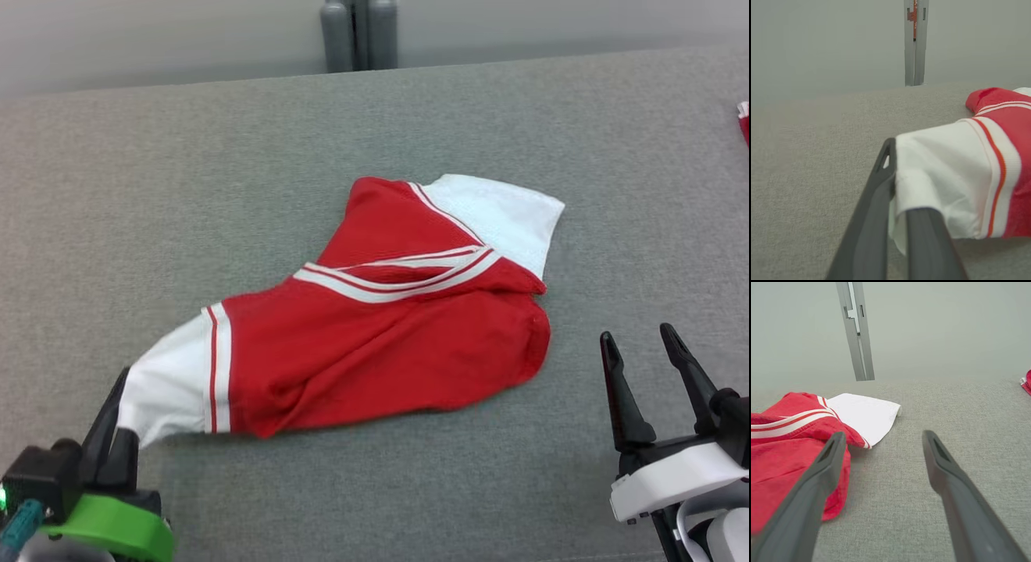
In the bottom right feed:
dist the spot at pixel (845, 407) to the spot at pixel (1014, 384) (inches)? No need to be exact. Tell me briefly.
Straight-line distance, the spot at pixel (845, 407) to the spot at pixel (1014, 384): 12 inches.
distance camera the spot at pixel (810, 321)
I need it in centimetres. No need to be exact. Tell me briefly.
Along the camera's viewing axis, the spot at pixel (810, 321) is 65 centimetres out.
